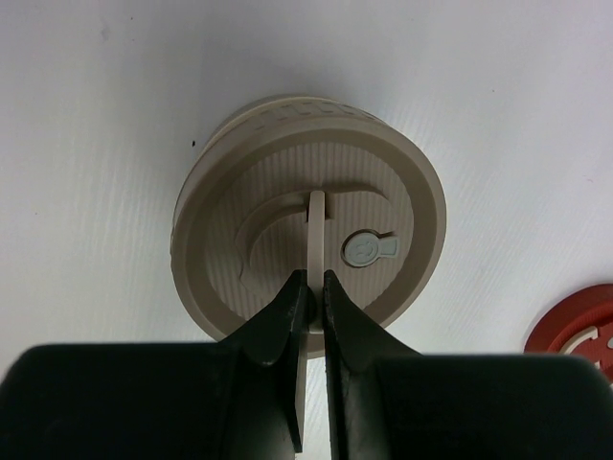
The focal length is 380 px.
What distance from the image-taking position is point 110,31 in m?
0.17

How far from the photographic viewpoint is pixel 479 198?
252 mm

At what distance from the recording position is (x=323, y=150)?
0.451ft

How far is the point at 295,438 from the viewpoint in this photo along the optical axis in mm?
69

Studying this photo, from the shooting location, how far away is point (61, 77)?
17.5 centimetres

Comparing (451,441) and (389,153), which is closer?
(451,441)

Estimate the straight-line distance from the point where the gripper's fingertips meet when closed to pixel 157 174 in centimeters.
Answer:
11.3

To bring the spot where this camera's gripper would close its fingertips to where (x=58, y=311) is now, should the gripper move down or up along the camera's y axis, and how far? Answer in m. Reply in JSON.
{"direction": "down", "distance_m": 0.031}

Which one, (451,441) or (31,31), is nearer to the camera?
(451,441)

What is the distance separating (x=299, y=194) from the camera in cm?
14.2

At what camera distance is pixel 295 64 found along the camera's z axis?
0.19m

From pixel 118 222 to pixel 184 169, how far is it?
0.163ft

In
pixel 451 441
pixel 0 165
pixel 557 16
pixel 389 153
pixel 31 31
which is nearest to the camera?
pixel 451 441

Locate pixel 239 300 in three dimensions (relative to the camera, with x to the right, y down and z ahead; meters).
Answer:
(-0.031, 0.030, 0.162)

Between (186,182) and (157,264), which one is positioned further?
(157,264)

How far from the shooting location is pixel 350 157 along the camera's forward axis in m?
0.14

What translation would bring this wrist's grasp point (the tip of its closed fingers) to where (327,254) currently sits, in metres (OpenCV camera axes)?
(0.006, -0.009, 0.007)

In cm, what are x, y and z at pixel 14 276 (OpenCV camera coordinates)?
(-17.1, 2.6, 21.4)

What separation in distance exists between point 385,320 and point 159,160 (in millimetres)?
144

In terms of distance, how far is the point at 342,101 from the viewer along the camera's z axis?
0.21 meters

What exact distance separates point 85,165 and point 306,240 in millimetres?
131

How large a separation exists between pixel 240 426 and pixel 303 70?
0.19 m

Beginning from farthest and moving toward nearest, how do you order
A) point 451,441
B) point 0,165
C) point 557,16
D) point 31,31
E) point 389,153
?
point 557,16 > point 0,165 > point 31,31 > point 389,153 > point 451,441

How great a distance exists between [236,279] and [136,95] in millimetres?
107

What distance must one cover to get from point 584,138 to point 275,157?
0.748 ft

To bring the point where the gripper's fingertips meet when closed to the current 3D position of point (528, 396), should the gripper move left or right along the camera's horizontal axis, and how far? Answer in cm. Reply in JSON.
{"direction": "right", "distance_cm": 1.7}

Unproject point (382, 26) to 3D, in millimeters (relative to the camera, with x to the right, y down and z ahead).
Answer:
(37, -106, 193)
